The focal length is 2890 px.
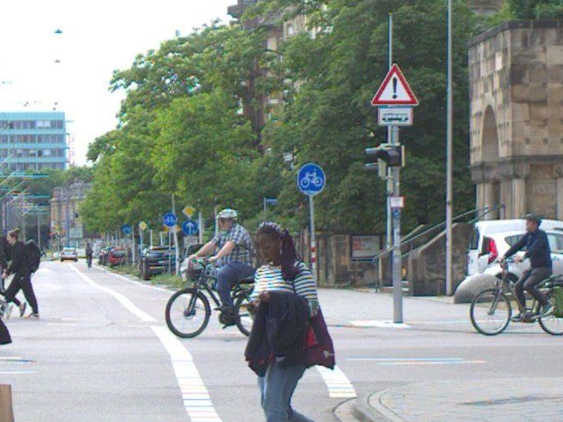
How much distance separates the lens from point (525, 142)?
75.2 metres

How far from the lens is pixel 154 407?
85.6ft

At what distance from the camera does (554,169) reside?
74075 mm

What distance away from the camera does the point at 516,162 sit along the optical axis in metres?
78.9

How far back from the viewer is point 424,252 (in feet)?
262
